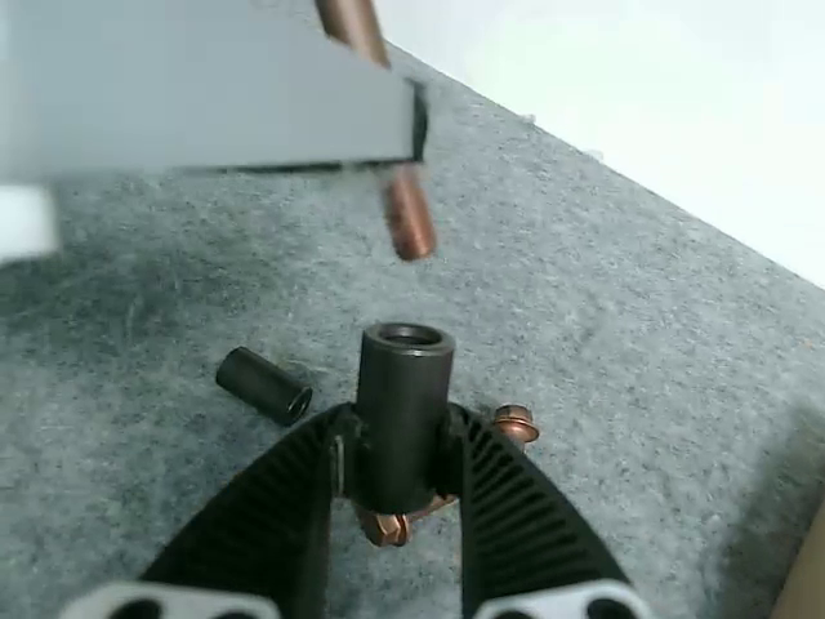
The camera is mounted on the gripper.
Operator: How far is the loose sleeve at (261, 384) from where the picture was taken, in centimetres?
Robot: 22.0 centimetres
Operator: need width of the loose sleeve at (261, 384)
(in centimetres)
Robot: 1.7 centimetres
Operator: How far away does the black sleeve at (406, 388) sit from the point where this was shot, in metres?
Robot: 0.115 metres
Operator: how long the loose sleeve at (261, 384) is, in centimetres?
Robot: 3.8 centimetres
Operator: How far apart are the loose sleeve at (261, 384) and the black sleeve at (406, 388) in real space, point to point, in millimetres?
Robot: 121 millimetres
